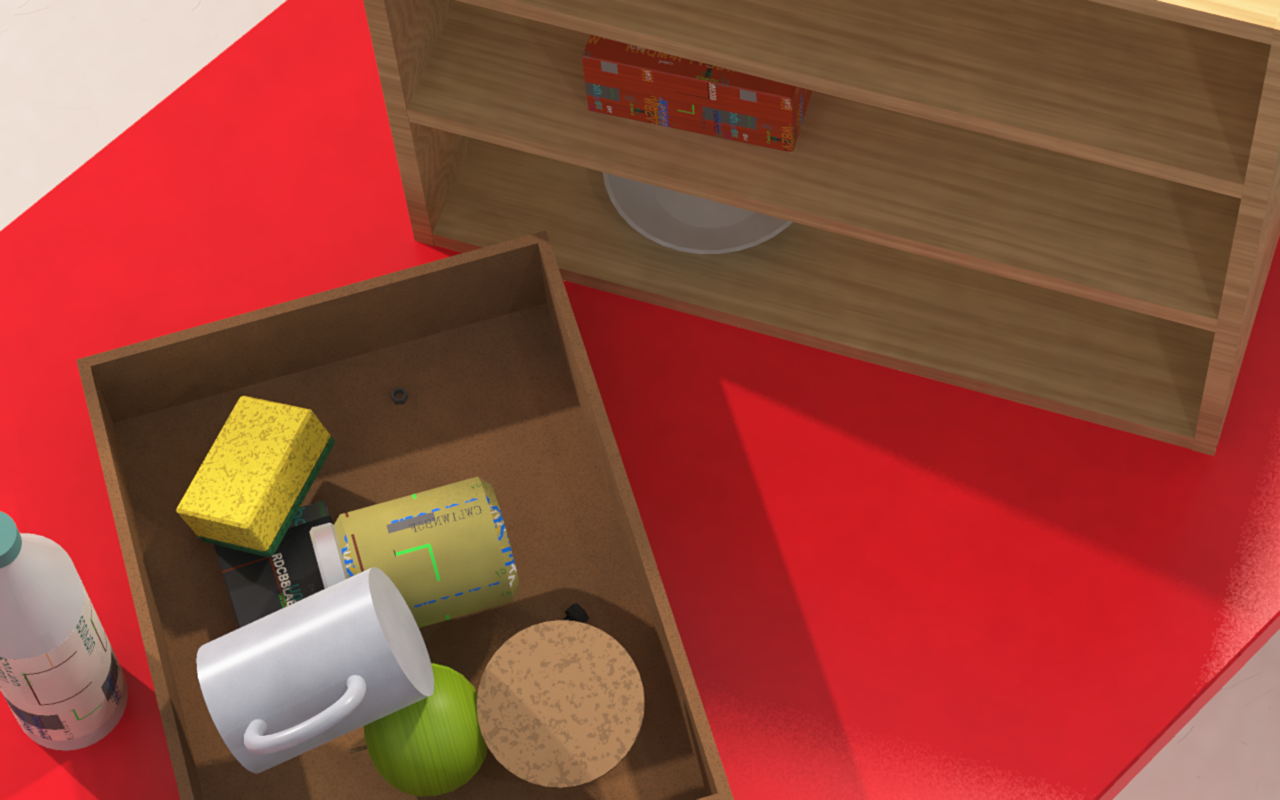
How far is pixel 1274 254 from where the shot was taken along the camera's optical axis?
2.072 m

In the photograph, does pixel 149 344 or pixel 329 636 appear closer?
pixel 329 636

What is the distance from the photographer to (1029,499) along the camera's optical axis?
6.547ft

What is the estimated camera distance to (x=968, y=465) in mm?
2009

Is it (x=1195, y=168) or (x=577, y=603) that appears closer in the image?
(x=1195, y=168)

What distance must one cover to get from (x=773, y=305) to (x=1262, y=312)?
0.309 meters

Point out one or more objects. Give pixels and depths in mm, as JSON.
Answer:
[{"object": "coaster", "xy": [560, 704], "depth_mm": 1871}, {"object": "jar", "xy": [427, 550], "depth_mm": 1888}]

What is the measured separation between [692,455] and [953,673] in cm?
21.8

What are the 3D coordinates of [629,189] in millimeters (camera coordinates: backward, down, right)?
(-2090, -135, -7)

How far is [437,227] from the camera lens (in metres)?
2.100

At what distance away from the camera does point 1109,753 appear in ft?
6.267

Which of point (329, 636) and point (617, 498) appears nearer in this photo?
point (329, 636)

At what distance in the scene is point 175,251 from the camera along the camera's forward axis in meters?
2.119

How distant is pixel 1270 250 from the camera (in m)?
1.996

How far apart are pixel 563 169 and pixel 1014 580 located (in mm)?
407

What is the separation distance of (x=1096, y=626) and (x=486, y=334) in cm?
43.0

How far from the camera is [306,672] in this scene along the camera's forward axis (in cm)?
181.1

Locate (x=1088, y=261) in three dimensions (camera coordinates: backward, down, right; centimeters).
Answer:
(-189.5, -8.1, 26.2)
